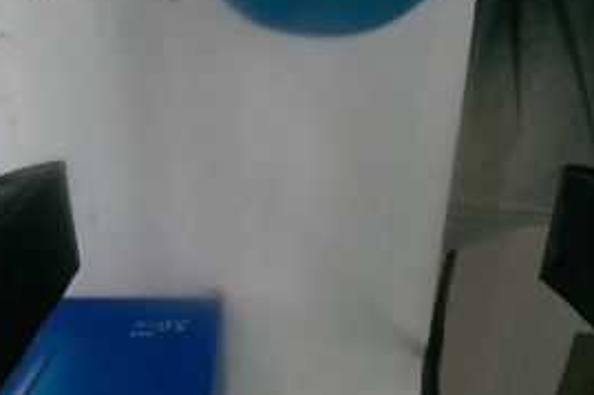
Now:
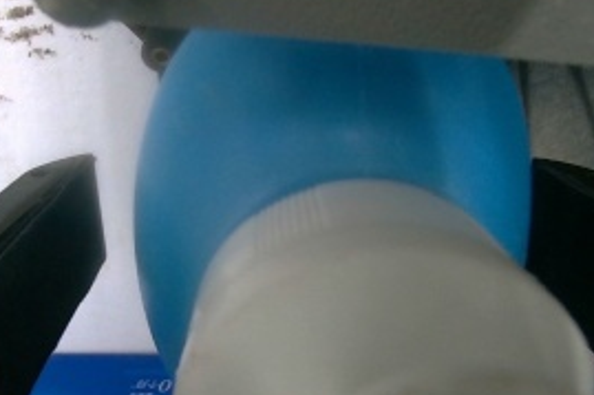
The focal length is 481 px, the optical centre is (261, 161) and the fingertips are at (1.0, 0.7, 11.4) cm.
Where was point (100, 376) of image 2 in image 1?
[101, 317]
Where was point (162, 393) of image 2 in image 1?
[162, 332]
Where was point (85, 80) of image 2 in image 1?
[87, 18]
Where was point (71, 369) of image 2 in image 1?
[74, 311]
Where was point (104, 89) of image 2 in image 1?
[107, 27]
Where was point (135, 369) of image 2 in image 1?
[133, 310]
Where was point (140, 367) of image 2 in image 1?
[138, 308]
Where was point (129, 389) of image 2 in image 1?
[128, 329]
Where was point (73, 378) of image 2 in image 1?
[76, 320]
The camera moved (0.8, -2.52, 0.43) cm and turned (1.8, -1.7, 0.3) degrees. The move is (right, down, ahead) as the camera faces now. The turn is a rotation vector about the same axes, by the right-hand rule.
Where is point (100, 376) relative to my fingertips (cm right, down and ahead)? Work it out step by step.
Same point in image 1: (101, 317)
Lens distortion: small
With the camera's turn undone = (101, 317) rotated by (-1.8, 1.7, -0.3) degrees = (116, 333)
Disparity in y = 333 - 376 = -43 px
Pixels from centre = 333 - 161 = 172 px
Depth = (focal length · move down - pixels from centre · move ahead) / disparity = (481 · (-2.52) - 172 · 0.43) / (-43) = (-1212.12 - 73.96) / (-43) = -1286.08 / (-43) = 29.9 cm
Right of the camera = (x - centre x) · depth / focal length = (100 - 261) · 29.9 / 481 = -10.0 cm
Down from the camera = (y - centre y) · depth / focal length = (376 - 161) · 29.9 / 481 = 13.4 cm
From the fingertips = (right, down, depth) - fingertips = (-10.0, 13.4, 29.9) - (1.0, 0.7, 11.4) = (-11.0, 12.7, 18.5) cm
Between the fingers? no
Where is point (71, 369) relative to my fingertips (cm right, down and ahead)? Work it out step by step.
Same point in image 1: (74, 311)
Lens distortion: small
With the camera's turn undone = (74, 311) rotated by (-1.8, 1.7, -0.3) degrees = (89, 327)
Disparity in y = 327 - 369 = -42 px
Pixels from centre = 327 - 161 = 166 px
Depth = (focal length · move down - pixels from centre · move ahead) / disparity = (481 · (-2.52) - 166 · 0.43) / (-42) = (-1212.12 - 71.38) / (-42) = -1283.5 / (-42) = 30.6 cm
Right of the camera = (x - centre x) · depth / focal length = (71 - 261) · 30.6 / 481 = -12.1 cm
Down from the camera = (y - centre y) · depth / focal length = (369 - 161) · 30.6 / 481 = 13.2 cm
From the fingertips = (right, down, depth) - fingertips = (-12.1, 13.2, 30.6) - (1.0, 0.7, 11.4) = (-13.1, 12.5, 19.2) cm
Between the fingers? no
